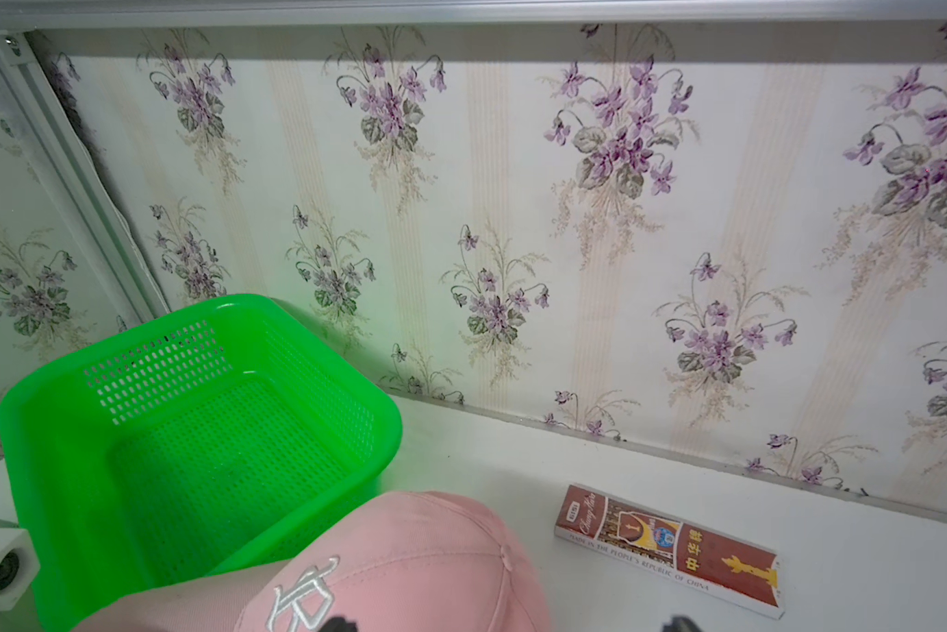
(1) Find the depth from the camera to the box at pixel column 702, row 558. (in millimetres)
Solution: The estimated depth of the box at pixel column 702, row 558 from the camera is 397 mm.
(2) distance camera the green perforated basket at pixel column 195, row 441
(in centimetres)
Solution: The green perforated basket at pixel column 195, row 441 sits 52.3 cm from the camera.
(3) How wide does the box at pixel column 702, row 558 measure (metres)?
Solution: The box at pixel column 702, row 558 measures 0.051 m across.
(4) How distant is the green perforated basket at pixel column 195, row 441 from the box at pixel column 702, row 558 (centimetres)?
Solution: A straight line from the box at pixel column 702, row 558 to the green perforated basket at pixel column 195, row 441 would be 54.0 cm long.
